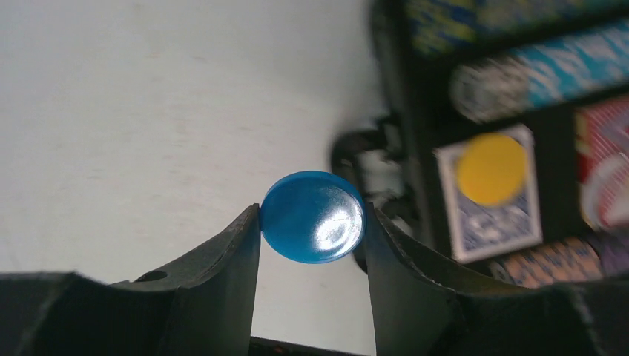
distance camera to the shiny blue disc at [312, 222]: 14 centimeters
greater camera distance (the spot at [314, 322], the blue-backed card deck at [489, 222]): the spot at [314, 322]
range to the yellow disc at [490, 169]: 22 centimeters
how much farther the spot at [527, 270] is than the spot at [439, 49]: 4 centimeters
Distance (the blue-backed card deck at [489, 222], the shiny blue disc at [312, 222]): 17 centimeters
